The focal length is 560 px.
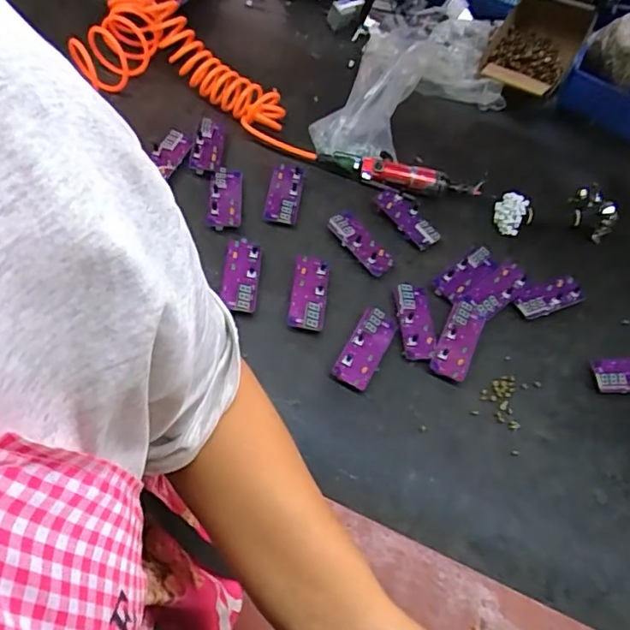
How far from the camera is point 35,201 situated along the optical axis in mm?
160

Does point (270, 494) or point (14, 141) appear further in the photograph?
point (270, 494)

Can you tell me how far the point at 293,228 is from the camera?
84.8 centimetres

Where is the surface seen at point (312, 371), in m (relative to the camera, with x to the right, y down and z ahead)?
(-0.004, 0.074, 0.737)

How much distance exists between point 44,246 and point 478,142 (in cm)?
93.0

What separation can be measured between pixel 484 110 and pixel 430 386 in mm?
554

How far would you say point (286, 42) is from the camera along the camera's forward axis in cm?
108.2

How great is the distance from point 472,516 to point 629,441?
24.4 cm

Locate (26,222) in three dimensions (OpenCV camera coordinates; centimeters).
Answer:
(-8.1, -2.6, 15.9)

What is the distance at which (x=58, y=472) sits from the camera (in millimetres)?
191

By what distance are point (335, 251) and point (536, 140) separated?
0.431m

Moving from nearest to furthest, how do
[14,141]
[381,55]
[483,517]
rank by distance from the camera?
1. [14,141]
2. [483,517]
3. [381,55]

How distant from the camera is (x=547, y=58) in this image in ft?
3.263

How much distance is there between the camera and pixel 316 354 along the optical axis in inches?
29.36

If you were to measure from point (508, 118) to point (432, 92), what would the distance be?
0.142 meters

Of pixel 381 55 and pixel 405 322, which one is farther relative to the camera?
pixel 381 55

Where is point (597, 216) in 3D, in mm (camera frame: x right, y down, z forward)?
(430, -149, 858)

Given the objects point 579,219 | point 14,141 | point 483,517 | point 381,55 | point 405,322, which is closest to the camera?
point 14,141

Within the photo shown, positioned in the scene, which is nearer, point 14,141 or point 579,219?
point 14,141

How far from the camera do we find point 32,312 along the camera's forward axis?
168mm

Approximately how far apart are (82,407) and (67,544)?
0.047m

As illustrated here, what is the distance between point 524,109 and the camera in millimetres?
998

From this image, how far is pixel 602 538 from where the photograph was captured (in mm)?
663
